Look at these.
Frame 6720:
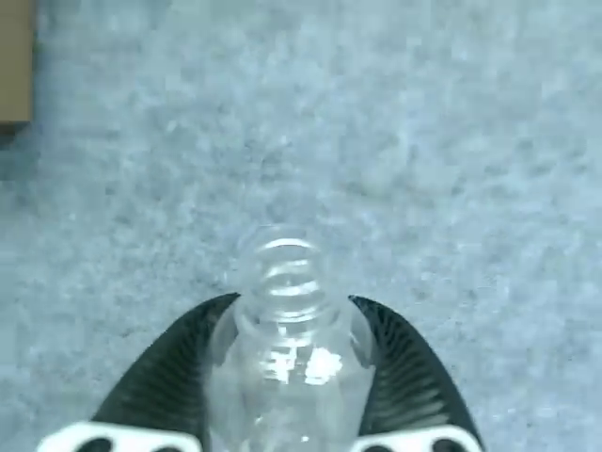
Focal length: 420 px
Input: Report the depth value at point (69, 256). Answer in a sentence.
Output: From the viewpoint of this photo, point (69, 256) is 15.3 centimetres away.
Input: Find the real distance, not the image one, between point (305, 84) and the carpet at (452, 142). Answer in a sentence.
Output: The 3D distance between point (305, 84) and the carpet at (452, 142) comes to 5.6 centimetres.
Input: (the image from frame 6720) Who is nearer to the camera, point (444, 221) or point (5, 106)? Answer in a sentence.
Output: Measured from the camera, the closer of point (444, 221) and point (5, 106) is point (5, 106).
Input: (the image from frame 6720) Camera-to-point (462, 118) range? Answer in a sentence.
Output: The distance from the camera to point (462, 118) comes out to 14.9 centimetres.
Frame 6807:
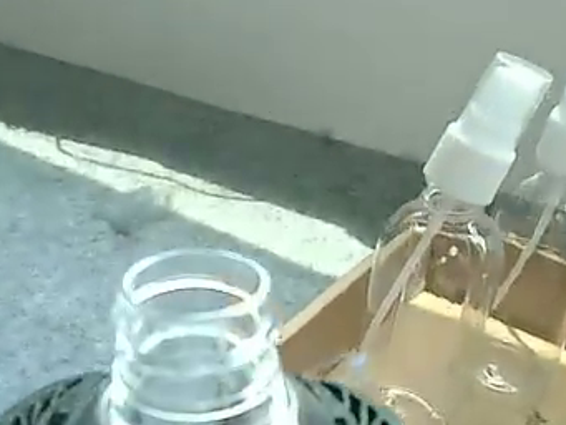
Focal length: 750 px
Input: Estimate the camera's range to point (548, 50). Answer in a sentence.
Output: The distance between the lens and point (548, 50) is 43.3 centimetres.
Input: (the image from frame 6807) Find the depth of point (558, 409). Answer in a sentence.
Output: Looking through the camera, point (558, 409) is about 30.7 centimetres away.
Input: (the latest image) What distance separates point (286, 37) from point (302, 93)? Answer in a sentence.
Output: Measured in 3D, the distance from point (286, 37) to point (302, 93) is 3.9 centimetres.
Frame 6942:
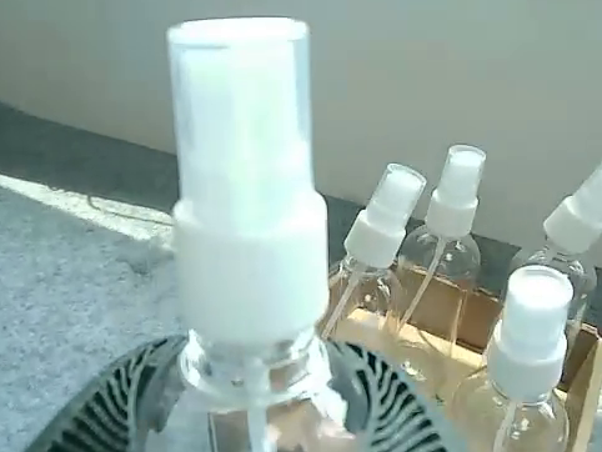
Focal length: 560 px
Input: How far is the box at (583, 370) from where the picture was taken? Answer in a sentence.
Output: From where the picture was taken, the box at (583, 370) is about 31.1 centimetres away.
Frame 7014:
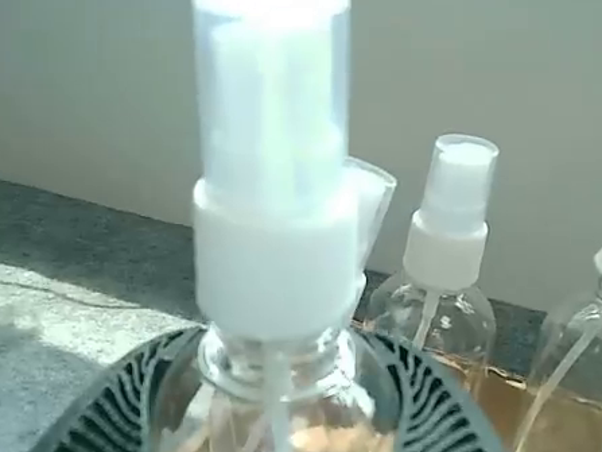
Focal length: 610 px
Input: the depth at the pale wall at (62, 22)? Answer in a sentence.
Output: The camera depth at the pale wall at (62, 22) is 42.1 centimetres.
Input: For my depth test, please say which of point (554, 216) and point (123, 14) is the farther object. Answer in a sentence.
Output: Of point (554, 216) and point (123, 14), the one farther from the camera is point (123, 14).
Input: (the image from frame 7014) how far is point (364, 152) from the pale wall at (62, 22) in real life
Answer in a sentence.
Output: A string stretched from the pale wall at (62, 22) to point (364, 152) would measure 23.0 centimetres.
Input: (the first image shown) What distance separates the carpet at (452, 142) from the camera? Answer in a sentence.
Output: The z-distance from the camera to the carpet at (452, 142) is 15.1 centimetres.
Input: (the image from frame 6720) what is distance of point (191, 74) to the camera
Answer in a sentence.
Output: The photo places point (191, 74) at a depth of 13.9 centimetres.
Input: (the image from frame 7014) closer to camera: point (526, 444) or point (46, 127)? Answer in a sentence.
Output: Of point (526, 444) and point (46, 127), the camera is closer to point (526, 444).
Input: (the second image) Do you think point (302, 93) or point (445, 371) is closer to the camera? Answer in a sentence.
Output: Looking at point (302, 93) and point (445, 371), the camera sits closer to point (445, 371).
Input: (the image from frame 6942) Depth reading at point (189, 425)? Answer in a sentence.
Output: From the lens, point (189, 425) is about 9.4 centimetres away.
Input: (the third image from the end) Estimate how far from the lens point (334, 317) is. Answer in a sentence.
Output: The camera sees point (334, 317) at a depth of 30.1 centimetres.
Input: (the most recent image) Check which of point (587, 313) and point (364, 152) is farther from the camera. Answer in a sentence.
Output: Given point (587, 313) and point (364, 152), the farther one from the lens is point (364, 152).
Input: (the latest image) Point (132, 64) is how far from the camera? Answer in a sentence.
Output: The z-distance from the camera to point (132, 64) is 41.2 centimetres.
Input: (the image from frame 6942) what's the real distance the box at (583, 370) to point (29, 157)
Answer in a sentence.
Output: As the crow flies, the box at (583, 370) to point (29, 157) is 51.4 centimetres.
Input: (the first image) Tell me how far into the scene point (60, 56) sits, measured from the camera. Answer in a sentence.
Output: Point (60, 56) sits 13.5 centimetres from the camera.
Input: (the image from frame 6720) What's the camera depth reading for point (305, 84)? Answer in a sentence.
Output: Relative to the camera, point (305, 84) sits at a depth of 14.2 centimetres.
